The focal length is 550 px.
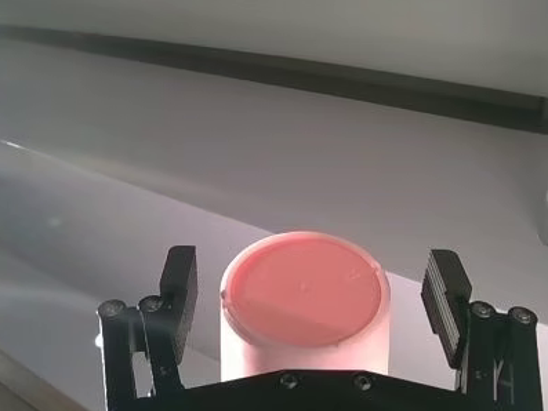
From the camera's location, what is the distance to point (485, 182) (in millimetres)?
804

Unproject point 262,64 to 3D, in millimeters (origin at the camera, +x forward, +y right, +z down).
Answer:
(1184, -24, -309)

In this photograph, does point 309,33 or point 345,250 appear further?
point 309,33

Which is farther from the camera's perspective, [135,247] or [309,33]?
[135,247]

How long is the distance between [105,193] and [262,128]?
1.028 ft

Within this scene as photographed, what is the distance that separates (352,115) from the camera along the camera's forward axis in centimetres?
99.5

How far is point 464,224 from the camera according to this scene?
745 mm

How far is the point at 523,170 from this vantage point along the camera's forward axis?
32.02 inches

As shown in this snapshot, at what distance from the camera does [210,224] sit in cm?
86.9

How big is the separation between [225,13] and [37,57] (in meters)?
0.645

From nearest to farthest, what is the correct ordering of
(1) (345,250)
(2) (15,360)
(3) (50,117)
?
(1) (345,250) < (3) (50,117) < (2) (15,360)

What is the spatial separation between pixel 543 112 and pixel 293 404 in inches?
36.39

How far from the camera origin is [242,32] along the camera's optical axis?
3.597ft

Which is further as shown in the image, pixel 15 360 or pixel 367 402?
pixel 15 360

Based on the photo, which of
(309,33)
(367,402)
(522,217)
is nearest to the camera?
(367,402)

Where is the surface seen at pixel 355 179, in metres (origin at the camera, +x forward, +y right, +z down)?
(0.853, 0.127, -0.040)

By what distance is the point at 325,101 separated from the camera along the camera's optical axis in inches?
41.23

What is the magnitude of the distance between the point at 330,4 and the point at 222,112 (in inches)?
11.43

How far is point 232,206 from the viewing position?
2.780ft

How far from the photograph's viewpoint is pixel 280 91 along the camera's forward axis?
1102 mm

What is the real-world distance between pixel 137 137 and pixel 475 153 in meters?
0.614

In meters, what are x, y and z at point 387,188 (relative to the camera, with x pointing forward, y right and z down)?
(0.827, 0.172, -0.027)
